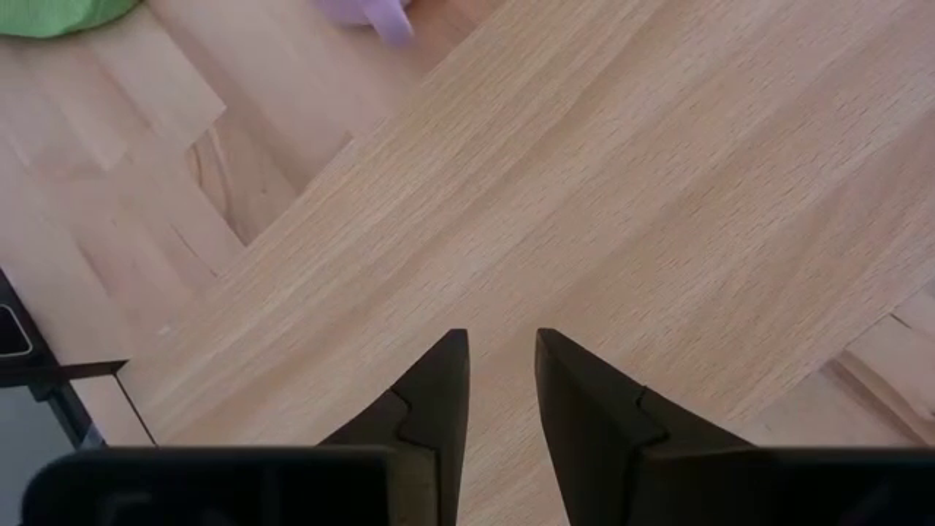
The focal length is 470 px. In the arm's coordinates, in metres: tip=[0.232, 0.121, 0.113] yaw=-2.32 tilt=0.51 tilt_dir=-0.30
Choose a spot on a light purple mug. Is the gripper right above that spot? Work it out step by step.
Light purple mug: pixel (395, 31)
Spot straight below the gripper: (540, 332)
Gap right in the image: about -0.084 m
Gap up in the image: about 0.166 m
Image right, in the arm's axes = (cos(yaw), sin(yaw)) = (cos(-2.32), sin(-2.32)) = (-0.681, -0.732)
Image up, in the arm's axes = (-sin(yaw), cos(yaw)) = (0.732, -0.681)
Move = gap right * image right + gap up * image up = -0.084 * (-0.681, -0.732) + 0.166 * (0.732, -0.681) = (0.179, -0.052) m
Target = tip + move = (0.232, 0.121) + (0.179, -0.052) = (0.411, 0.069) m
Distance to move = sqrt(0.179^2 + (-0.052)^2) = 0.186 m
Lined up (within 0.02 m)? 0.186 >= 0.02, so no
